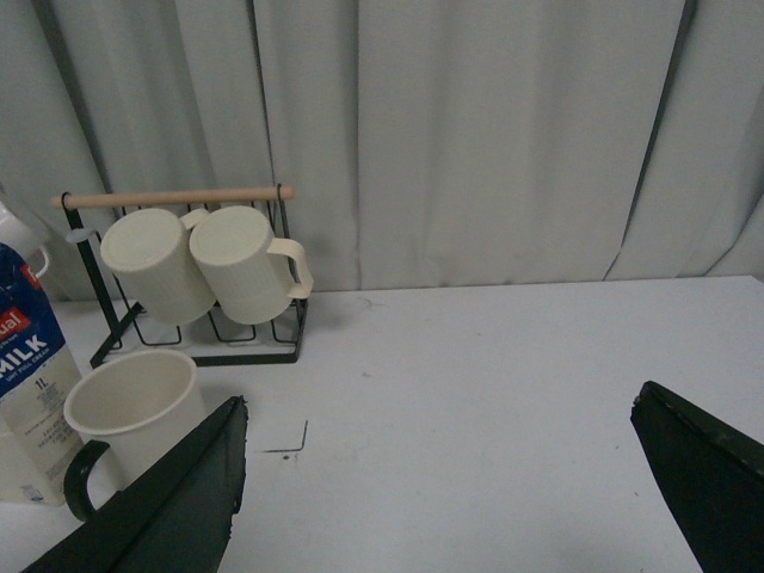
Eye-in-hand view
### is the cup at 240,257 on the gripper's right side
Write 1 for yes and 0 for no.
0

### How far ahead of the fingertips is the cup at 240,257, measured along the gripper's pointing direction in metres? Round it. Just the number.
0.30

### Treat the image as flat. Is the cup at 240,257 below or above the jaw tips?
above

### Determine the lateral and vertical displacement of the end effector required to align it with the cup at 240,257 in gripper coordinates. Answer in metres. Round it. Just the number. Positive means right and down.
-0.13, 0.11

